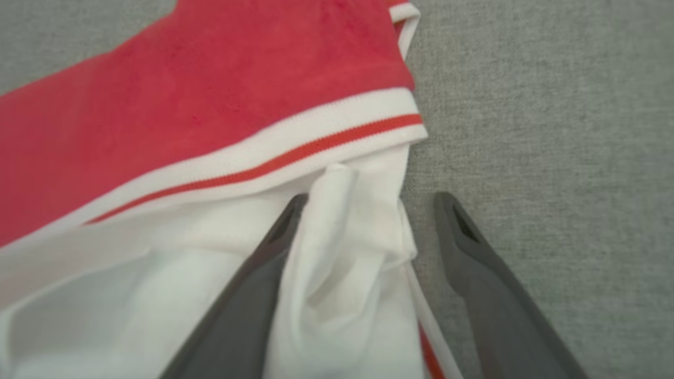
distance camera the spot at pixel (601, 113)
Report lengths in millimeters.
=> 82 mm
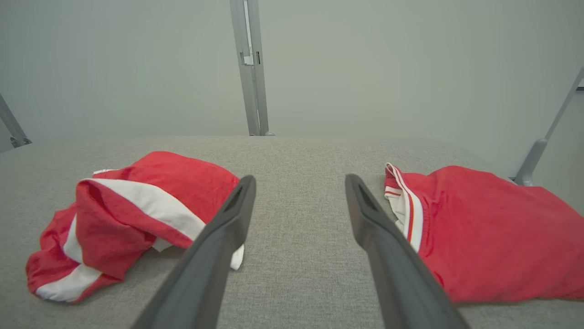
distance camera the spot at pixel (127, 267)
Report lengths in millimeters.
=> 196 mm
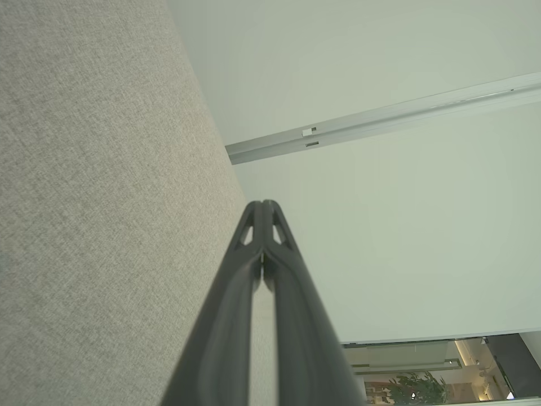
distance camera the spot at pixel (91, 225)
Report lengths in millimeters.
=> 156 mm
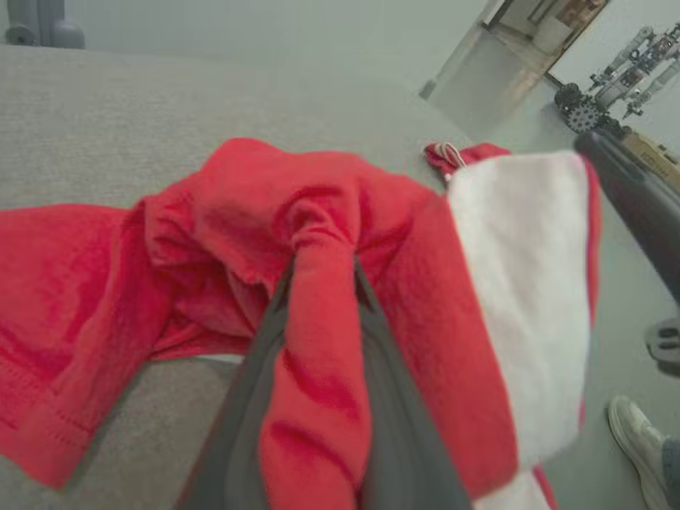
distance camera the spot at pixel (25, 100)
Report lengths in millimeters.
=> 192 mm
